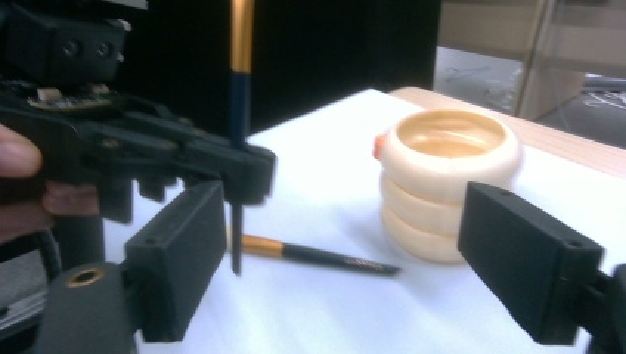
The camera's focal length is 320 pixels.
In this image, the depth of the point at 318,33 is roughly 34.4 inches.
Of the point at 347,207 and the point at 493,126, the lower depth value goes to the point at 493,126.
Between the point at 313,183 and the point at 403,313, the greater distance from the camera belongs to the point at 313,183.
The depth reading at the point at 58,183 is 5.9 inches.
